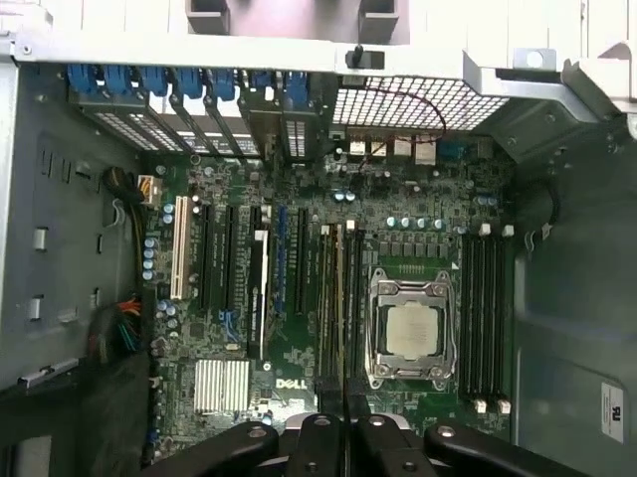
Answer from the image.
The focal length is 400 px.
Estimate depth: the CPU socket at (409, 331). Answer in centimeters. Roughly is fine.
33 centimeters
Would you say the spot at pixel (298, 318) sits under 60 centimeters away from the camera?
Yes
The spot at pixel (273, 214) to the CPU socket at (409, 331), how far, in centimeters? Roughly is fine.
16 centimeters
